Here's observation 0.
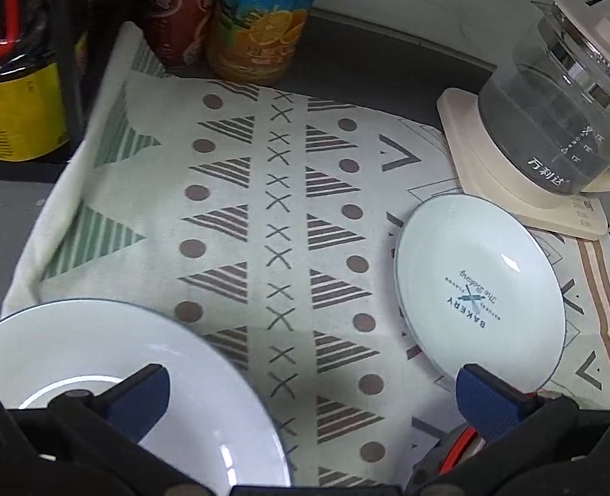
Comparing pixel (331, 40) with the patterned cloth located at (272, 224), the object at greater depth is pixel (331, 40).
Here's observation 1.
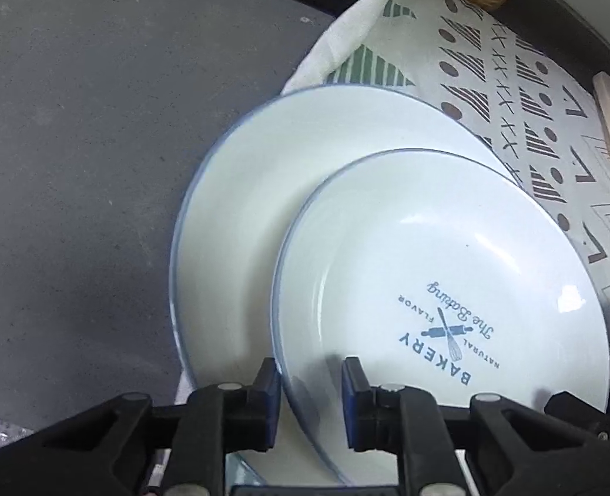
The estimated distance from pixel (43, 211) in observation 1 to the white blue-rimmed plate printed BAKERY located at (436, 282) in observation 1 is 7.3 in.
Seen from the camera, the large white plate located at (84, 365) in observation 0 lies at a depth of 8.7 in.
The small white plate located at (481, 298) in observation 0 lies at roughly 13.5 in from the camera.
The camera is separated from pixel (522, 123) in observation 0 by 13.3 in.
